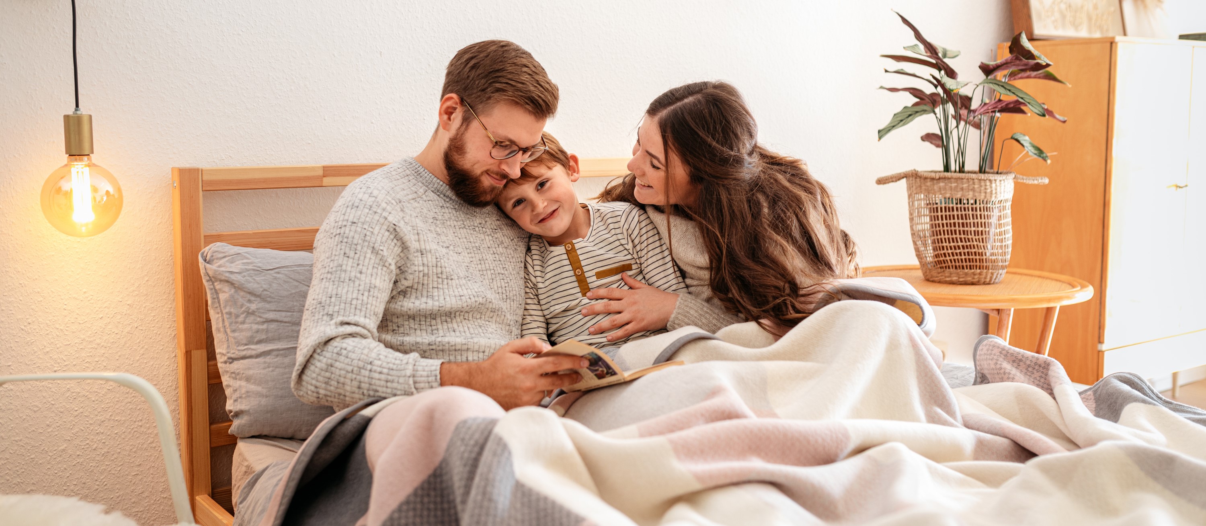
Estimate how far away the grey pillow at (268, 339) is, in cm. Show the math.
Endpoints: (254, 248), (280, 437)
Actual span ≈ 32.0 cm
Span in the image = √((280 − 254)² + (437 − 248)²) = 191 px
Focal length ≈ 810 px
Depth = focal length × actual span / span in the image = 810 × 32.0 / 191 = 135.7 cm
